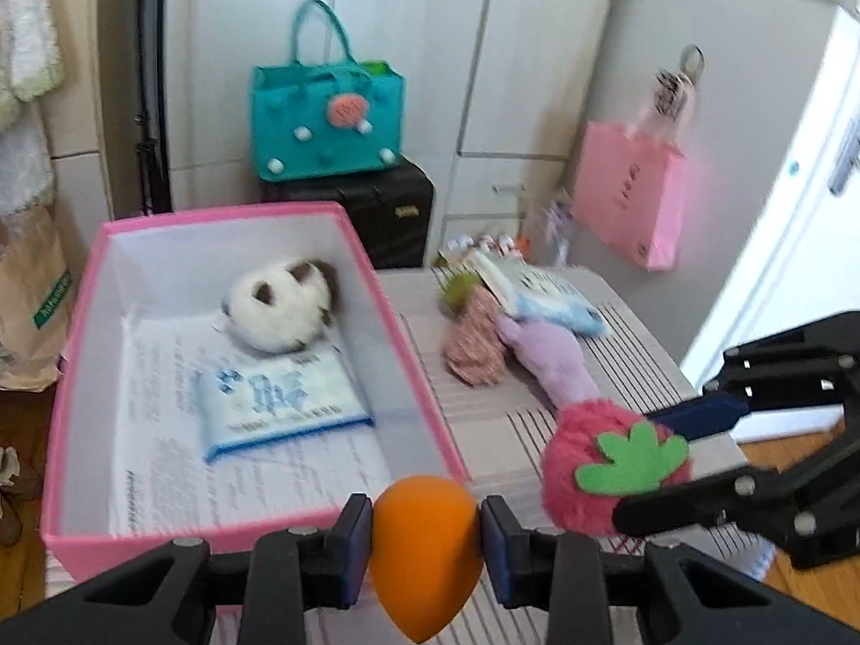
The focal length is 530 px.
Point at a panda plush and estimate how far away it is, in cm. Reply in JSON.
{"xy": [279, 307], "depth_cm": 39.2}
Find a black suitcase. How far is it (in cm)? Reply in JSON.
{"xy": [389, 205], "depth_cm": 102.2}
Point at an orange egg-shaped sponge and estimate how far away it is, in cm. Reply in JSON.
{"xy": [425, 566], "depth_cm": 14.3}
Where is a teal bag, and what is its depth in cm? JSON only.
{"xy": [330, 119], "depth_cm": 87.2}
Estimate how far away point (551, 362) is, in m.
0.441
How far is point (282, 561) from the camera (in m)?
0.092
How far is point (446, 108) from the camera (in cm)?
112.9
